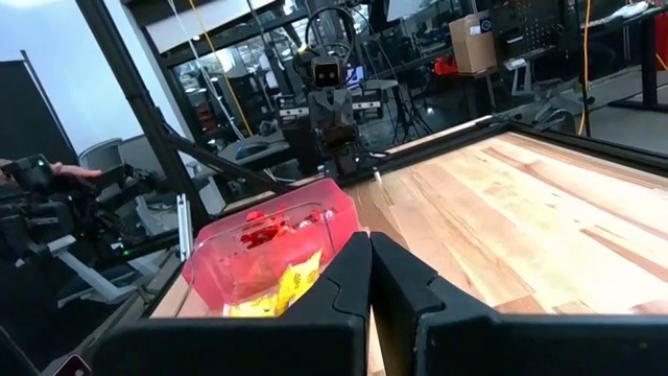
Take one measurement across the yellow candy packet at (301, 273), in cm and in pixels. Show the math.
Actual size ~ 6.9 cm
Endpoints: (277, 298), (321, 255)
Size in the image = sqrt((321 - 277)**2 + (298 - 255)**2) = 62 px
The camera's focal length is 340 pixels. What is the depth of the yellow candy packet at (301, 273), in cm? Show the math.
Distance from the camera = focal length * actual size / size in the image = 340 * 6.9 / 62 = 37.8 cm
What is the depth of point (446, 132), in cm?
91.2
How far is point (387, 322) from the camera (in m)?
0.08
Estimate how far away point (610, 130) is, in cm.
260.5
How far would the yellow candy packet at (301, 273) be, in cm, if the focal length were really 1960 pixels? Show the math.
Distance from the camera = focal length * actual size / size in the image = 1960 * 6.9 / 62 = 218.1 cm
